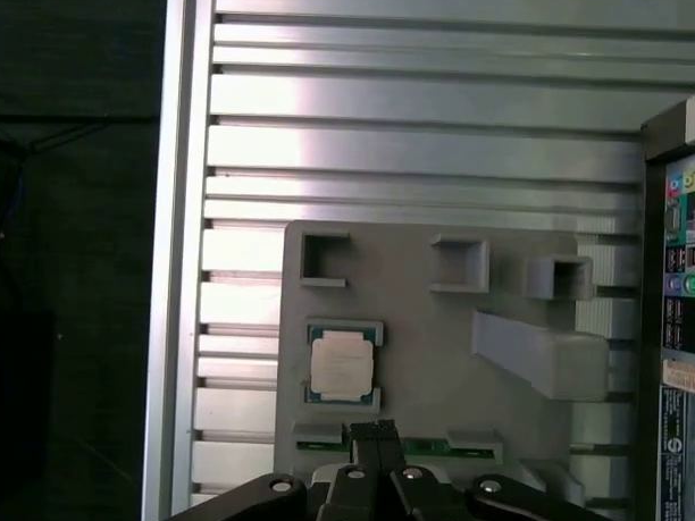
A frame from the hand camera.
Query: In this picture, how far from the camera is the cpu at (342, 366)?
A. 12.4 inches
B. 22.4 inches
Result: A
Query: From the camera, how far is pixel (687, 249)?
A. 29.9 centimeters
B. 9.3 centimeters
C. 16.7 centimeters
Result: A
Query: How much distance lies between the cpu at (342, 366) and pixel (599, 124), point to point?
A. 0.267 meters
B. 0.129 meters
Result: A
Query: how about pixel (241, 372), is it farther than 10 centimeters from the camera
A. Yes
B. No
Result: A
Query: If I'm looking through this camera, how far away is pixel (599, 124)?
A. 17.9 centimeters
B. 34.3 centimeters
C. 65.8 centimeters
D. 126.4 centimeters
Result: B
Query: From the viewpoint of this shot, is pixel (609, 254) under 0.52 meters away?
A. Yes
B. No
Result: A
